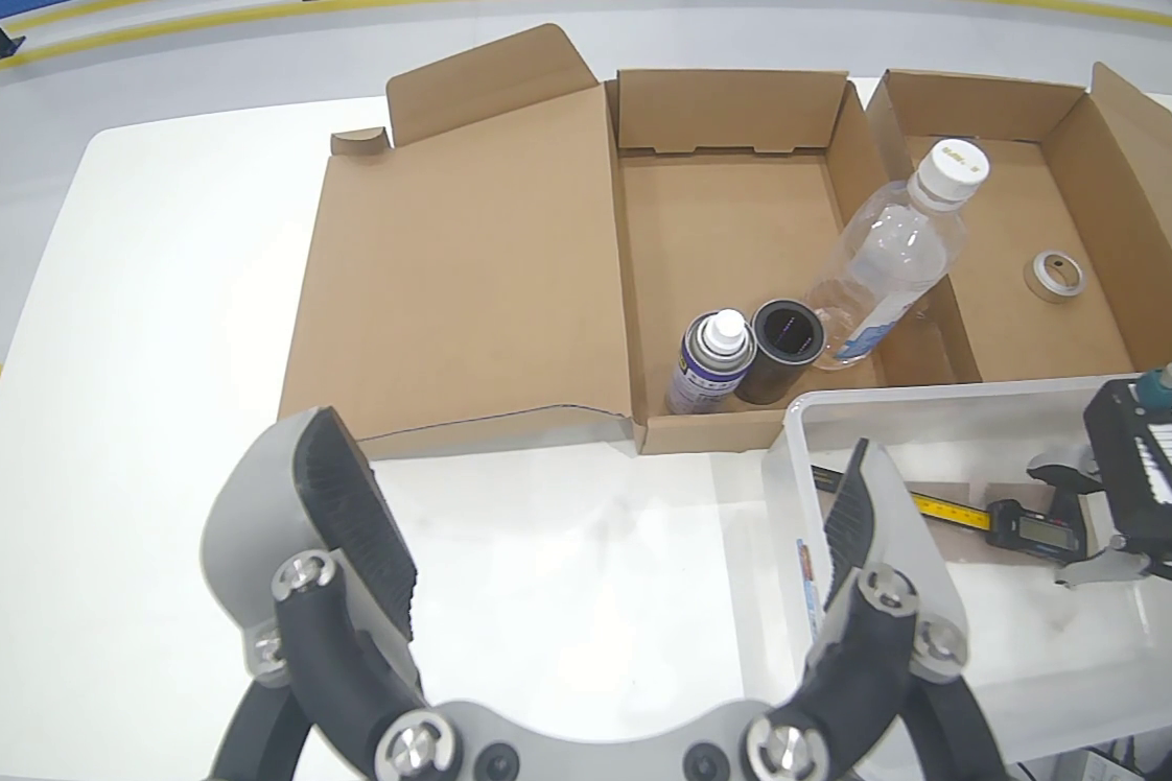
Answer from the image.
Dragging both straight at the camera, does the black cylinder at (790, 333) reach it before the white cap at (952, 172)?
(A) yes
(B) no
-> B
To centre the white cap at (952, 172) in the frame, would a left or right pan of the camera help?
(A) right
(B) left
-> A
